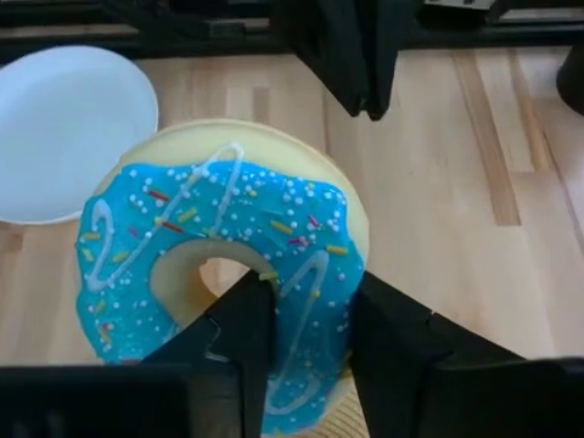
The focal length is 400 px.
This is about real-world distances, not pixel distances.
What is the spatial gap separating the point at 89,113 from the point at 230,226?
14.26 inches

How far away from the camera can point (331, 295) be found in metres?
0.088

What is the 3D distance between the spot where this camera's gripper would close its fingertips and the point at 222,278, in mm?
229

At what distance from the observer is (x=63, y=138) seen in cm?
37.2

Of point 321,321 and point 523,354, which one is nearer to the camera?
point 321,321

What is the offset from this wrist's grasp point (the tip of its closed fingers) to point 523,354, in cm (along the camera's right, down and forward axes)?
(17.1, 8.6, 19.8)

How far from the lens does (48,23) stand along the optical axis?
422mm

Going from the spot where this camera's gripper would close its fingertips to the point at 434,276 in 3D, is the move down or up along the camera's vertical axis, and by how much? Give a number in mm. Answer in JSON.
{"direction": "down", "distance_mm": 30}

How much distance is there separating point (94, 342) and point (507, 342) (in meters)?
0.310

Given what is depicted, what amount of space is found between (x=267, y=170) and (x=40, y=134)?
38.2 cm

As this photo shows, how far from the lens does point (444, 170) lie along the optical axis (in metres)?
0.368

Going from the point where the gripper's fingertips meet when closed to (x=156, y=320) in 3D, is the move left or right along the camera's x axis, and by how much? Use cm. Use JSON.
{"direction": "left", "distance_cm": 4.0}

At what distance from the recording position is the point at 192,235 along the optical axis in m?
0.087

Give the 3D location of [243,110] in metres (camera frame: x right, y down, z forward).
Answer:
(-0.048, -0.108, 0.393)

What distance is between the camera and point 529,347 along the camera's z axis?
0.310 m

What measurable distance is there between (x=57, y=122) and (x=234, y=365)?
0.407m

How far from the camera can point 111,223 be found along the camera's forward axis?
88 mm

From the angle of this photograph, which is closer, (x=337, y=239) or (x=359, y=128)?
(x=337, y=239)

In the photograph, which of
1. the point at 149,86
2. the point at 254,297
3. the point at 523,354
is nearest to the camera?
the point at 254,297

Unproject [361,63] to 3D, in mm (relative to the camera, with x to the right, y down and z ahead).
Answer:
(34, -76, 196)

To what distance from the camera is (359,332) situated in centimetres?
9.2

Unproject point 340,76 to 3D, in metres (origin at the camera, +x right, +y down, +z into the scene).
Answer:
(0.023, -0.069, 0.193)

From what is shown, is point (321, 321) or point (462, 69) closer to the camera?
point (321, 321)

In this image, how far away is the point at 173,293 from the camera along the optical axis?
9.7cm

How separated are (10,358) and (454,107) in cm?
45.0

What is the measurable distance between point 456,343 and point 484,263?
300 mm

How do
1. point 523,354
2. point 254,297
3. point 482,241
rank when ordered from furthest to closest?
point 482,241, point 523,354, point 254,297
